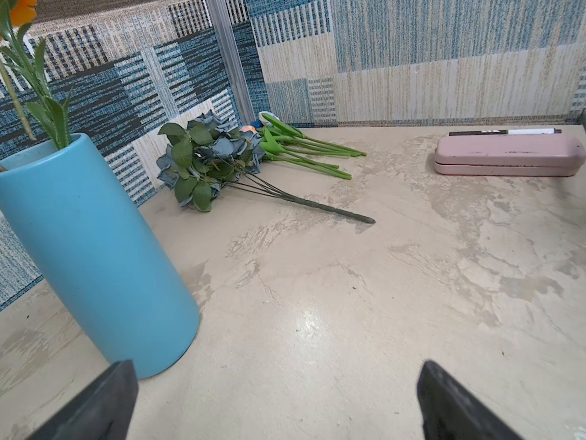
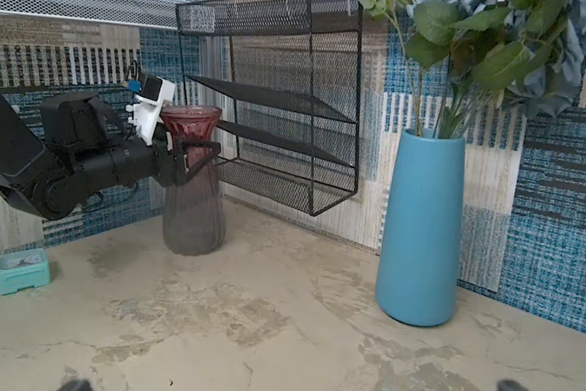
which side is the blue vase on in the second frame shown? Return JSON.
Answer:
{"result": "right"}
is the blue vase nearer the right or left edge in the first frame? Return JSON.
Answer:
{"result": "left"}
